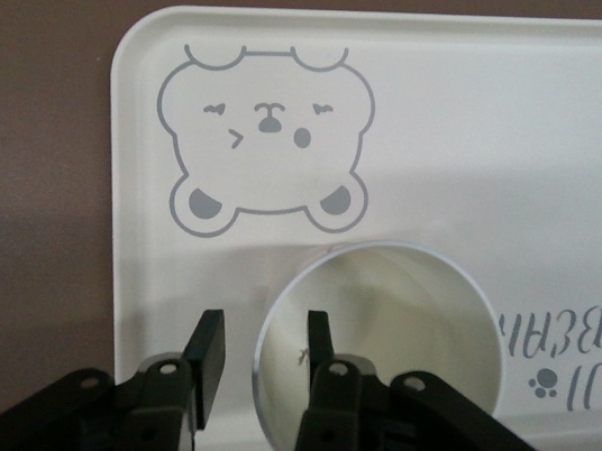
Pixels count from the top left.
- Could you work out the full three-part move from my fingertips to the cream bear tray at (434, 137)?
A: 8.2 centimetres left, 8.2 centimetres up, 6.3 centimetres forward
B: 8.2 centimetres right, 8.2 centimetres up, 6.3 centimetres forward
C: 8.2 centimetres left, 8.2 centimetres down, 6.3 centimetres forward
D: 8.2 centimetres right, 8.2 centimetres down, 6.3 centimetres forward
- B
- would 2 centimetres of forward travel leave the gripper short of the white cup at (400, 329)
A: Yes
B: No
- A
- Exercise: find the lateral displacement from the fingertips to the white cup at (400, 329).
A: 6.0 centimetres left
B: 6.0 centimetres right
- B
